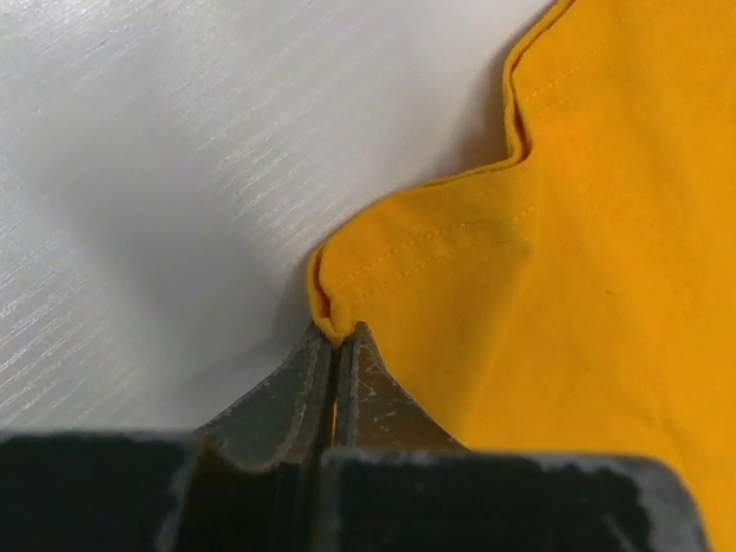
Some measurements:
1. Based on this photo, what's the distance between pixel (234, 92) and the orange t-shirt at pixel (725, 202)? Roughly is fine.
Roughly 17 centimeters.
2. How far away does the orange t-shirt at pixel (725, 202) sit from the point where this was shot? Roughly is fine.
Roughly 20 centimeters.
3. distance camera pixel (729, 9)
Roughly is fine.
Roughly 18 centimeters.
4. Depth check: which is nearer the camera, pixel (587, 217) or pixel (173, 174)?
Pixel (173, 174).
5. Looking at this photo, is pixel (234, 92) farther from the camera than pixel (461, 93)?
No.
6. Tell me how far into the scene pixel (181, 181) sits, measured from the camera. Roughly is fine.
Roughly 13 centimeters.
